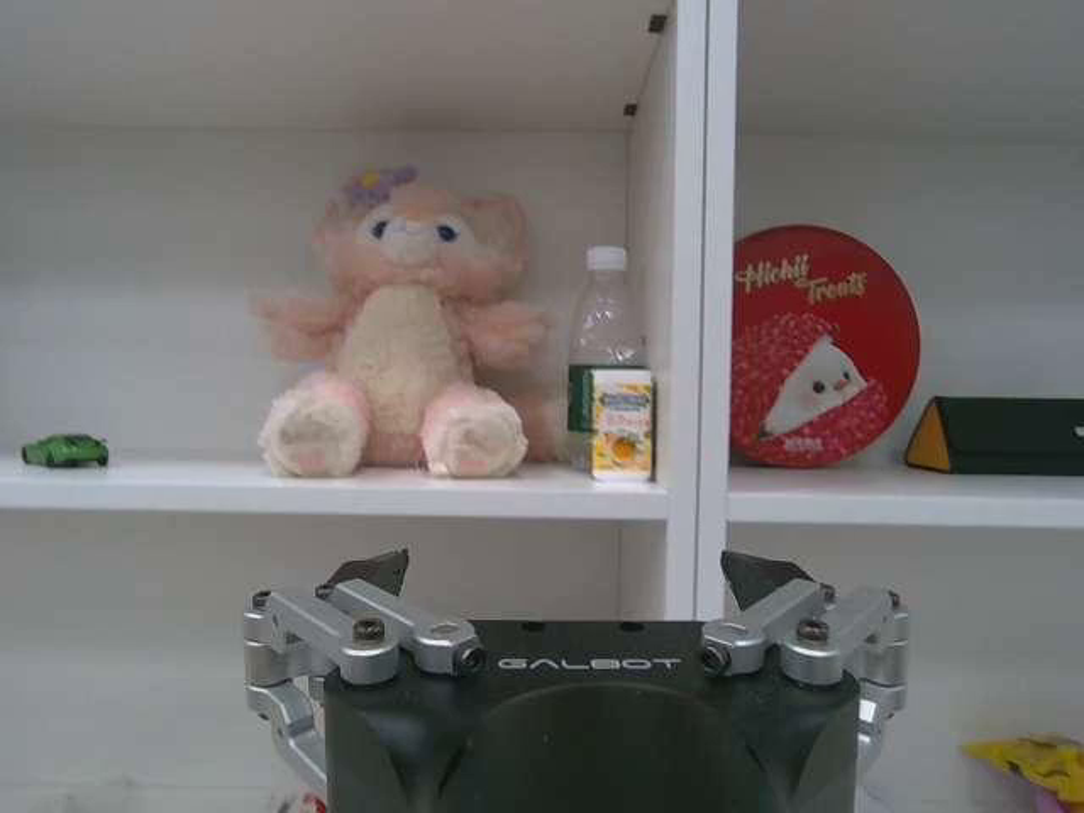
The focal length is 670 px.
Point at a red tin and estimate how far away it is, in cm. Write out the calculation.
Position in the image: (825, 348)
Endpoints: (825, 229), (825, 464)
Span in pixels = 464 - 229 = 235 px
Real span ~ 21.0 cm
Depth = focal length * real span / span in pixels = 670 * 21.0 / 235 = 59.9 cm
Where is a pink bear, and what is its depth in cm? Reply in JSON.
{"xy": [409, 339], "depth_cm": 54.0}
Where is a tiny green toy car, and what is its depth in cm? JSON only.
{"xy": [66, 447], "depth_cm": 49.1}
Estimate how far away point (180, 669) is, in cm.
67.2
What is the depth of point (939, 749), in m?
0.674
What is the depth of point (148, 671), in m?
0.672
